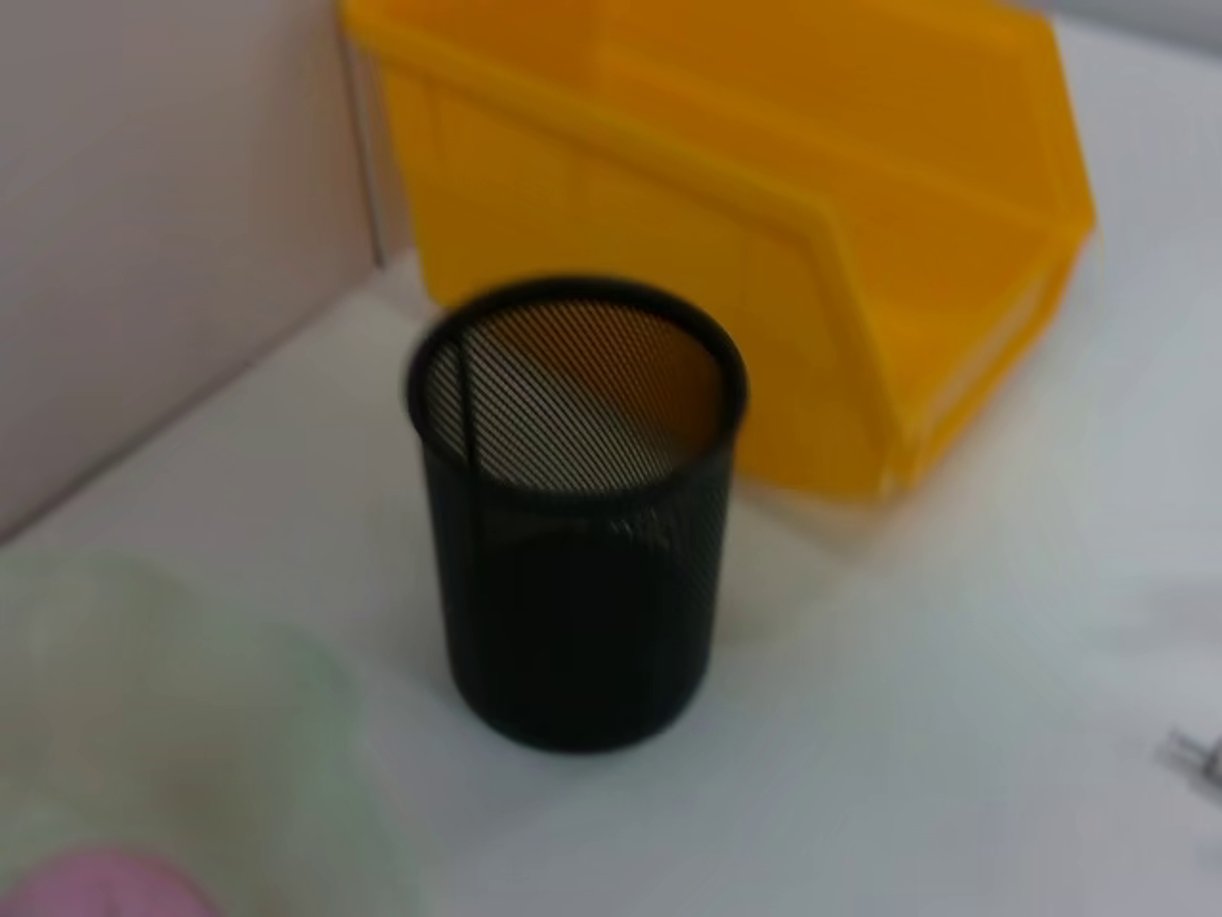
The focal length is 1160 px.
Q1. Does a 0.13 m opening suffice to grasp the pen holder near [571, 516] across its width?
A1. yes

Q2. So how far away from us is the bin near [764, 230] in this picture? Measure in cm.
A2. 31.7 cm from the camera.

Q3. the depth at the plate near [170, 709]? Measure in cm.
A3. Depth: 29.5 cm.

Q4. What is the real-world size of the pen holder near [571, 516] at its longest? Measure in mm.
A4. I make the pen holder near [571, 516] about 128 mm.

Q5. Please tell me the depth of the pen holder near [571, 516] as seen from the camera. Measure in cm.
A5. 25.2 cm, roughly.

